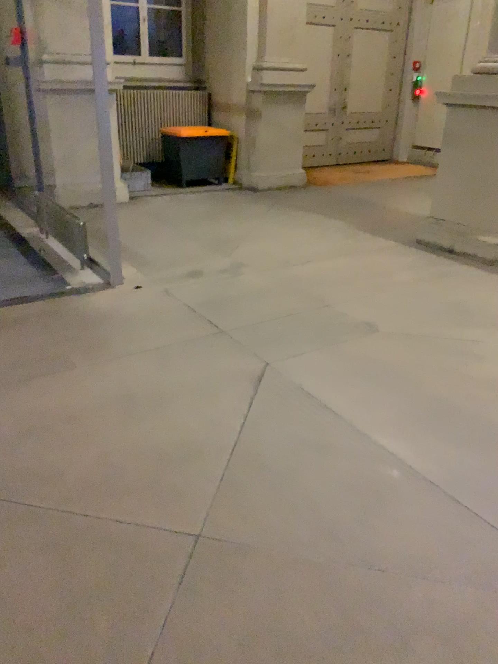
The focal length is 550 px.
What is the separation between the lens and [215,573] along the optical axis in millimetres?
1701

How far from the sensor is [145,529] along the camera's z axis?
1860mm

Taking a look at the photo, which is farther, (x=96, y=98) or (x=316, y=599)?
(x=96, y=98)

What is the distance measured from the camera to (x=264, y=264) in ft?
14.7

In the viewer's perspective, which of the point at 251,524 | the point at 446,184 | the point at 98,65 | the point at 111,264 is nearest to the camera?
the point at 251,524

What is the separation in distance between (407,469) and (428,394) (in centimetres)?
64

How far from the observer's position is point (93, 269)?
4.27 metres

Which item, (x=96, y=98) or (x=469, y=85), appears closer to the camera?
(x=96, y=98)

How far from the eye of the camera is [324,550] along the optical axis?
5.91 feet

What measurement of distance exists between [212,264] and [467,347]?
81.8 inches

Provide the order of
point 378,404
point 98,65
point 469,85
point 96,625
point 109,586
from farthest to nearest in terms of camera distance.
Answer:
1. point 469,85
2. point 98,65
3. point 378,404
4. point 109,586
5. point 96,625

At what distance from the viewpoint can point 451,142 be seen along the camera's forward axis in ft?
15.9

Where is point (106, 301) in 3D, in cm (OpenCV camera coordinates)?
(-95, -16, 372)

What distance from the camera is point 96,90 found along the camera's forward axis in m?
3.48

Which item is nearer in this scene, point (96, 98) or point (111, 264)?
point (96, 98)

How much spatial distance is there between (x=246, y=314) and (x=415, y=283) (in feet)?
4.70

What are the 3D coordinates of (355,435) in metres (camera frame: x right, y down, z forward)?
(0.46, 0.48, 2.38)

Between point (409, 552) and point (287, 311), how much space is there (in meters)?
2.02

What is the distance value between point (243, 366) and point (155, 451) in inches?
32.3

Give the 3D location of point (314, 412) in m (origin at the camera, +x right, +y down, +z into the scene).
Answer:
(0.30, 0.40, 2.54)

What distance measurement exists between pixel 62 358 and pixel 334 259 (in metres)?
2.51

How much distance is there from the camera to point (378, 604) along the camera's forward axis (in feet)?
5.32

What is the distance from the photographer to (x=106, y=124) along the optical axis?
360cm
